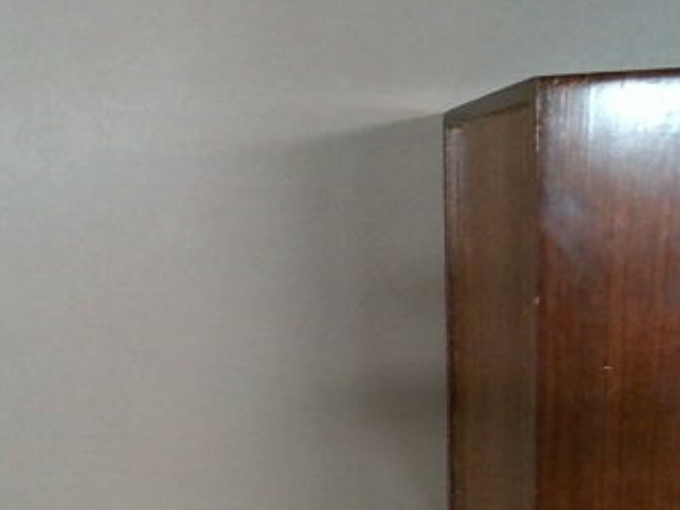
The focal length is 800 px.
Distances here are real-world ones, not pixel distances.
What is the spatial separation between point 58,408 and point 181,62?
0.291 meters

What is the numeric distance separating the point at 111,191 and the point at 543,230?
13.28 inches

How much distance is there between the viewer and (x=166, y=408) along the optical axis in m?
0.625

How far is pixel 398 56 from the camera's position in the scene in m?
0.621

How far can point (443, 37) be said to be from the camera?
624 mm

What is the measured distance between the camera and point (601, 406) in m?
0.436

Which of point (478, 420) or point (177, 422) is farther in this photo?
point (177, 422)

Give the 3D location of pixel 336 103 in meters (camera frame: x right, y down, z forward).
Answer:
(-0.004, -0.114, 0.620)

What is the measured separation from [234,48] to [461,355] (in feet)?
0.940

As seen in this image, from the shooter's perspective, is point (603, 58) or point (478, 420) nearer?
point (478, 420)

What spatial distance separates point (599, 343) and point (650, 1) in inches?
12.68

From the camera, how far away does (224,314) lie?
24.57 inches

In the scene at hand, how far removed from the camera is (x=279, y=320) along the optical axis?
629 mm

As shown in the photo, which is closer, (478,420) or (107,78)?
(478,420)

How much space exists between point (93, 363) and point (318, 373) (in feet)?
0.596

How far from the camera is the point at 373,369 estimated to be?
638 millimetres

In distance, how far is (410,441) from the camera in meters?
0.646

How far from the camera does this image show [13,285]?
0.606m

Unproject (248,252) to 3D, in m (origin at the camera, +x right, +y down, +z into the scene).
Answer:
(-0.072, -0.001, 0.622)

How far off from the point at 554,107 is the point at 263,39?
0.875 ft

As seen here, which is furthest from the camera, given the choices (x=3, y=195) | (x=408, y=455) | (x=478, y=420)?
(x=408, y=455)

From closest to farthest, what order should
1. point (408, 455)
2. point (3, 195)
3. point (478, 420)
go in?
1. point (478, 420)
2. point (3, 195)
3. point (408, 455)

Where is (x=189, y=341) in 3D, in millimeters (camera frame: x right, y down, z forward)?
(-120, 69, 623)
